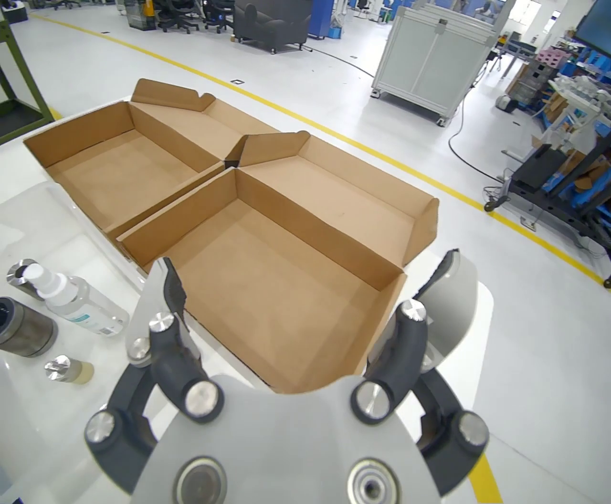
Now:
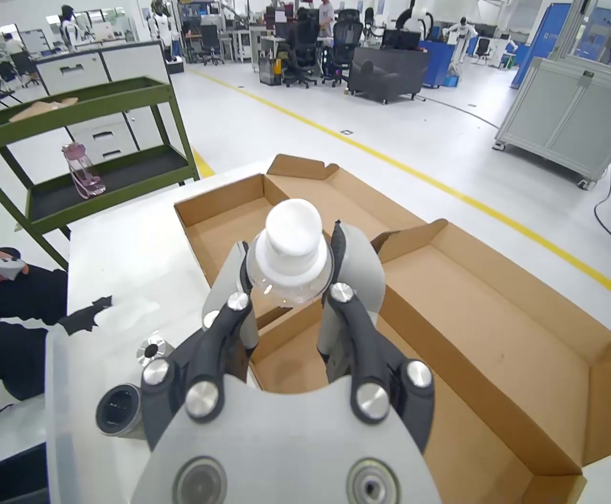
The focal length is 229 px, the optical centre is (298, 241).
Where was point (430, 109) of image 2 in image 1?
[317, 59]
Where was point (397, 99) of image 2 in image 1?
[285, 48]
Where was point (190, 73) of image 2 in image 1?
[36, 20]
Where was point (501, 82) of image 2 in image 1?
[380, 36]
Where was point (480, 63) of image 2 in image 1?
[362, 16]
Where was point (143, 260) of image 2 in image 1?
[2, 208]
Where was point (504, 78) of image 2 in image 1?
[382, 32]
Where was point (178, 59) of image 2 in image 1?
[19, 4]
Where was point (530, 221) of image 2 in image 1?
[400, 155]
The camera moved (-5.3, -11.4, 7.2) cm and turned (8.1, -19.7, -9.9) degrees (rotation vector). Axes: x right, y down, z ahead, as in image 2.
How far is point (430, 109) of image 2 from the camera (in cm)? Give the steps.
In image 1: (317, 59)
Lens distortion: too large to triangulate
Depth ≈ 270.3 cm
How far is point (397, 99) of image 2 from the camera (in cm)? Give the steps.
In image 1: (285, 48)
Lens distortion: too large to triangulate
Depth ≈ 300.5 cm
